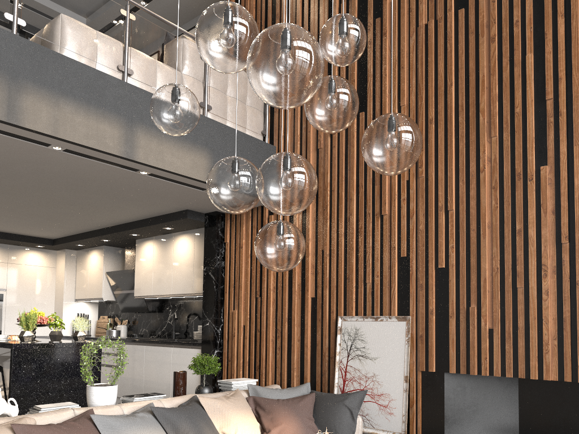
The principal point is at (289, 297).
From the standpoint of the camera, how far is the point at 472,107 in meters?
3.89

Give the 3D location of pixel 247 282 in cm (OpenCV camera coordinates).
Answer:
(-45, -16, 539)

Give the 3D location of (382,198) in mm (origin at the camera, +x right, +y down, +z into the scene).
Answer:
(815, -867, 4336)

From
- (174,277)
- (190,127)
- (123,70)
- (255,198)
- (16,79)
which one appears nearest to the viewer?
(190,127)

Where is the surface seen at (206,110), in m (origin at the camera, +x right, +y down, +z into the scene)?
(-0.77, -1.74, 4.59)

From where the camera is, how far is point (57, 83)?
346cm

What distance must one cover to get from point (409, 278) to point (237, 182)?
253 centimetres

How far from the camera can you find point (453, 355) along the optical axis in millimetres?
3877

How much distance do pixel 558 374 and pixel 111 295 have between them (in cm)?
626

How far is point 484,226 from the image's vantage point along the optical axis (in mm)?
3760

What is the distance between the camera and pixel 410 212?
13.7 ft

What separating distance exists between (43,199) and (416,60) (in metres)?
3.92

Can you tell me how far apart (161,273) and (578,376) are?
4.94 m

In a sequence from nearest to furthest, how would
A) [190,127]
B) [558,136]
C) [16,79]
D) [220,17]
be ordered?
[220,17], [190,127], [16,79], [558,136]

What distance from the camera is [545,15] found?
11.7 feet

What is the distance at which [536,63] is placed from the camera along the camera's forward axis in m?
3.61

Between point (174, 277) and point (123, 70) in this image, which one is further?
point (174, 277)

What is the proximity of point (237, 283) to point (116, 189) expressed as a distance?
1585 mm

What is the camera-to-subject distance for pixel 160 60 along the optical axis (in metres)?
4.22

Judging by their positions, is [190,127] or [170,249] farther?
[170,249]

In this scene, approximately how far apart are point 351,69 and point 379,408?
123 inches

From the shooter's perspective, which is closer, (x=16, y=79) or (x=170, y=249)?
(x=16, y=79)

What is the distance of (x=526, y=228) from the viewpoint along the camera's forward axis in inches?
142
